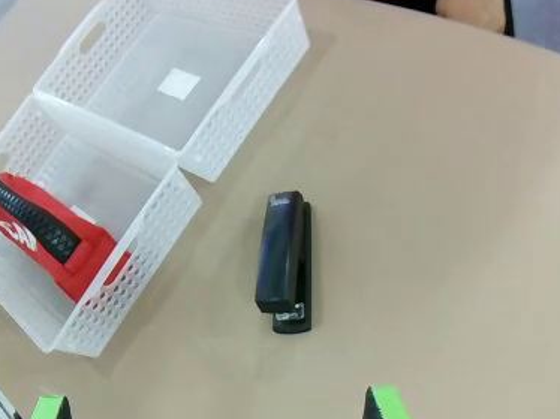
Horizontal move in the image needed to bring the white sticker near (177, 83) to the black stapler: right.
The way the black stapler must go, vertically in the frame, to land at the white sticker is up.
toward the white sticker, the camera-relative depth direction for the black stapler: farther
